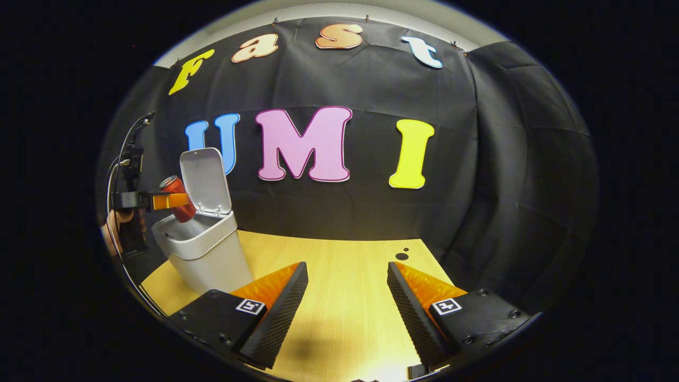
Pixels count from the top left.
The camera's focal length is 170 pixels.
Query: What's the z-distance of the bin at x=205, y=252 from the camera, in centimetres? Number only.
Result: 24.3
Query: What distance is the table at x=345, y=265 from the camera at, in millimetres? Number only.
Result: 585
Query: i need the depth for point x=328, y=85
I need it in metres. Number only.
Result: 0.493
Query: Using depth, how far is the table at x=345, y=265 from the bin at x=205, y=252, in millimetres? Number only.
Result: 480
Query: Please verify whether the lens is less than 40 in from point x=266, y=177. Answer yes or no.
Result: Yes.
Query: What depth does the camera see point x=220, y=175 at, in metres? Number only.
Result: 0.334
